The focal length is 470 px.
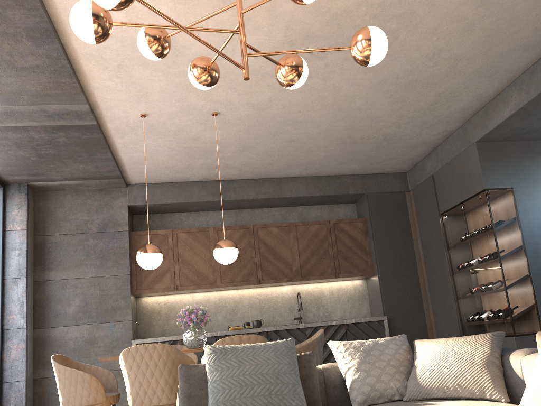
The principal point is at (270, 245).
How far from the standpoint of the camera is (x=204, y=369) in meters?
2.59

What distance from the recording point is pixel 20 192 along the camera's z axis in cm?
583

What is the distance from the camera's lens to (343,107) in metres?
4.82

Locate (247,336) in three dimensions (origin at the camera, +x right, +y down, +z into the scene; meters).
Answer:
(-0.17, 0.67, 3.44)

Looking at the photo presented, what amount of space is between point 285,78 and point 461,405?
1.93 m

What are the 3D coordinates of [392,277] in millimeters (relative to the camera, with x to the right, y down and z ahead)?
(1737, 447, 6625)

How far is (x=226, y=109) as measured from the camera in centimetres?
463

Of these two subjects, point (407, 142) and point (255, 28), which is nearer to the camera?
point (255, 28)

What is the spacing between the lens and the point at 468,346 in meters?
2.52

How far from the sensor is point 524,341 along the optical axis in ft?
16.0

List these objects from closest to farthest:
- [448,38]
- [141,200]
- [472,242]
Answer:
[448,38]
[472,242]
[141,200]

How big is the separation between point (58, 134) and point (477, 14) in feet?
12.9

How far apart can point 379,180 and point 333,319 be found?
218cm

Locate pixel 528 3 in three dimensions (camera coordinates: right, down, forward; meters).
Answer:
(1.94, -1.82, 3.51)

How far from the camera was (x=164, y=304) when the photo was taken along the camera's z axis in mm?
6590

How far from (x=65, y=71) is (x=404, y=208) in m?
4.88

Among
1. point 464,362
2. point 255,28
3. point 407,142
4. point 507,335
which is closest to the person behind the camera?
point 464,362

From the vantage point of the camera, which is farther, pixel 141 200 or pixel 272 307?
pixel 272 307

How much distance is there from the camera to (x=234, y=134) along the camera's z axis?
5.20m

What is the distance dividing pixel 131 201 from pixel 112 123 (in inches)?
70.3

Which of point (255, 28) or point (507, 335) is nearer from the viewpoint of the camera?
point (255, 28)

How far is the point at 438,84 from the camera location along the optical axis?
4.57 meters

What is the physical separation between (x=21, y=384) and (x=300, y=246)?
12.8 ft
